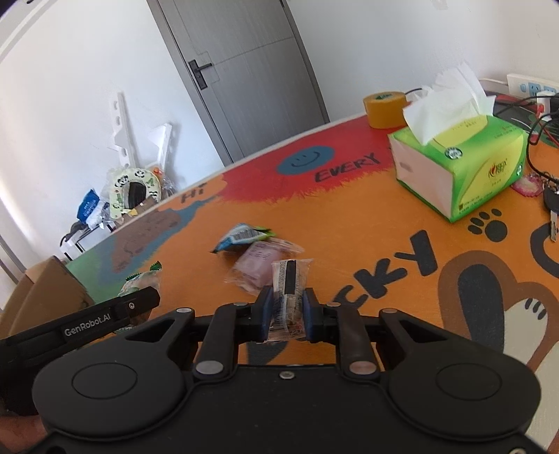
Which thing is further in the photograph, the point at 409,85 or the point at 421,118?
the point at 409,85

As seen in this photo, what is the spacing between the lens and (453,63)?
52.3cm

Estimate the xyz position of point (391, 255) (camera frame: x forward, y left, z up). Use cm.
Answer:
(20.3, -8.6, -2.0)

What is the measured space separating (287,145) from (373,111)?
173mm

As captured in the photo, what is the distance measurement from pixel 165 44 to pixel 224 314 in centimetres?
190.3

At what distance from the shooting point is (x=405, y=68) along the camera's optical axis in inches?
29.43

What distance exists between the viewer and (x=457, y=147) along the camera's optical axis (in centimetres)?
17.5

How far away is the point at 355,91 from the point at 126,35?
61.45 inches

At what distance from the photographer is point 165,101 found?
1.487m

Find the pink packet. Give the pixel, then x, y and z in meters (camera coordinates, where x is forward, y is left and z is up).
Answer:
[257,265], at (0.212, 0.024, -0.029)

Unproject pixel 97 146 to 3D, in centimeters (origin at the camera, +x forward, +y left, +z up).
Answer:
(148.7, 139.3, 62.1)

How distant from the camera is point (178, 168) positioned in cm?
176.8

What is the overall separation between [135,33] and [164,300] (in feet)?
6.192

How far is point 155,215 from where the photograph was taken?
459 millimetres

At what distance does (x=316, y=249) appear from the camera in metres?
0.240

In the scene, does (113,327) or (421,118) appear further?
(421,118)

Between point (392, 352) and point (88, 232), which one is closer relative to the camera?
point (392, 352)

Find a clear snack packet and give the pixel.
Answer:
(289, 293)

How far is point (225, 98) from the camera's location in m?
1.597
